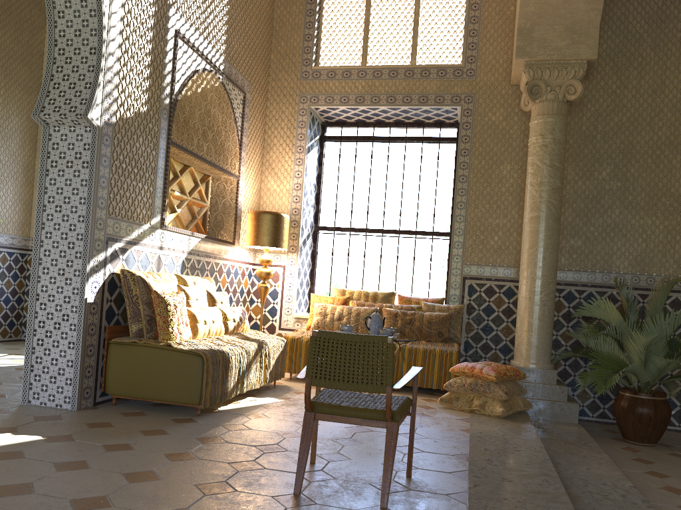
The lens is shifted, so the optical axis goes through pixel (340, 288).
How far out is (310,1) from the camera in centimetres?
1116

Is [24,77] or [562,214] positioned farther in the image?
[24,77]

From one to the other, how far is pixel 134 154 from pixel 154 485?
4.34 meters

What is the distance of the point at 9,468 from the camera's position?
173 inches

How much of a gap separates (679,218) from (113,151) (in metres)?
8.68

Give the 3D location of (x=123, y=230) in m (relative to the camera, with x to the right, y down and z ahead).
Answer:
(-2.59, -0.69, 7.03)

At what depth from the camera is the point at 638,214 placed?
9.81m

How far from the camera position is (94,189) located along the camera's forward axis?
640 centimetres

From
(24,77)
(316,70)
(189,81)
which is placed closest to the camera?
(189,81)

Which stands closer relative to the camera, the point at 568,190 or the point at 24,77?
the point at 568,190

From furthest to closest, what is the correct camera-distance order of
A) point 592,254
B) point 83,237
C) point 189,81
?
point 592,254 > point 189,81 > point 83,237

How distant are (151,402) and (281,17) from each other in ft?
25.8

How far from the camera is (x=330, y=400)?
4619mm

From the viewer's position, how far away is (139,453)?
5.00 m

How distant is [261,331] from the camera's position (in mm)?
10396

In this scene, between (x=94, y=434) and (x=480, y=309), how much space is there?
270 inches

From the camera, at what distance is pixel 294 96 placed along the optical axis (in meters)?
11.2

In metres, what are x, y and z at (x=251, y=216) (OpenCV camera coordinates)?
(-1.53, -1.23, 10.16)

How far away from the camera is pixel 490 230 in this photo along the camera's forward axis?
10326 millimetres

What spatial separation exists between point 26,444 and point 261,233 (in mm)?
5663

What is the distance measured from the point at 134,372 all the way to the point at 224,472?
247 centimetres

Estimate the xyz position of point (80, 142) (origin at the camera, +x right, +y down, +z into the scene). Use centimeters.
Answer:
(-285, -160, 645)
